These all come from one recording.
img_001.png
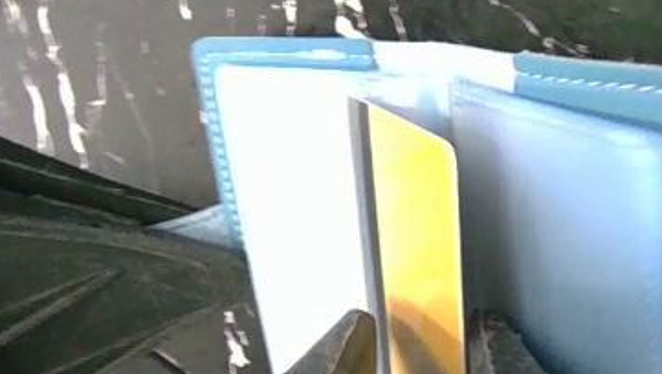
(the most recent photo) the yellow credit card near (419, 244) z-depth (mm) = 143
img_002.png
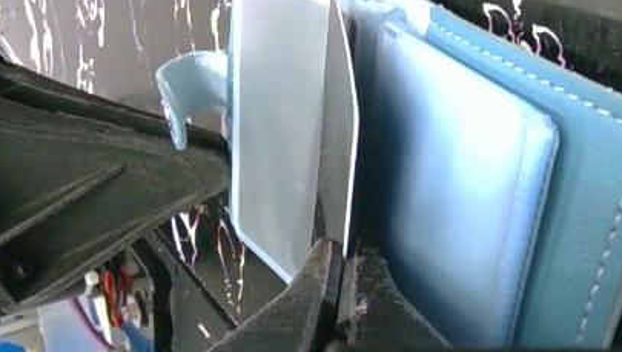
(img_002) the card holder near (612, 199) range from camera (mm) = 90
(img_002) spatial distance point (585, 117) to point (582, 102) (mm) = 2
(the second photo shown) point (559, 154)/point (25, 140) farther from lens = point (25, 140)
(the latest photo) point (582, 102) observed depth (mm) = 92
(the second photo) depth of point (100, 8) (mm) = 340
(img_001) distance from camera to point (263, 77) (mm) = 178
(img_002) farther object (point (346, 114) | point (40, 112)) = point (40, 112)
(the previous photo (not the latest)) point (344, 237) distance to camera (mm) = 168
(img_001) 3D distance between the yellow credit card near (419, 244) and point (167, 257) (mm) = 79
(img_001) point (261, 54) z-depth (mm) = 182
